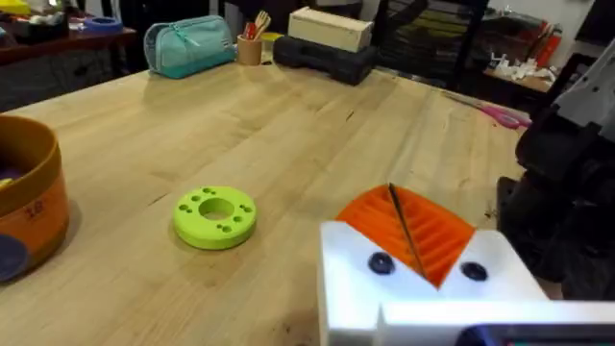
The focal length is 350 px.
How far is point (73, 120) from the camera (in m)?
0.524
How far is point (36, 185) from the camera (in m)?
0.278
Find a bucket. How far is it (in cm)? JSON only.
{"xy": [35, 196], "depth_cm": 28.2}
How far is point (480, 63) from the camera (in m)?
1.766
